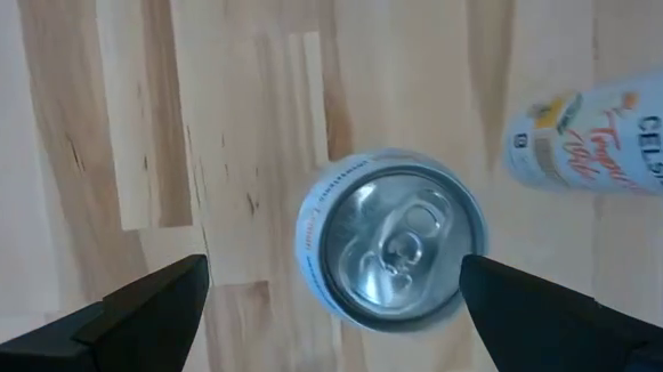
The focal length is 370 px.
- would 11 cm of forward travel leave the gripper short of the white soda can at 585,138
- No
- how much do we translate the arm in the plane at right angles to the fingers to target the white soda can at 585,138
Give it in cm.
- Right by 12.0 cm and up by 2.8 cm
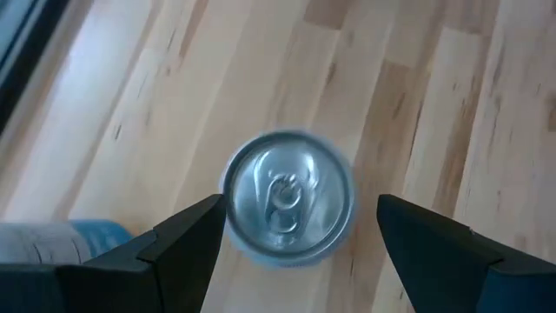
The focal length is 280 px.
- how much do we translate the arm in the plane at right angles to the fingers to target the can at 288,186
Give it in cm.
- Left by 0.6 cm and up by 0.5 cm
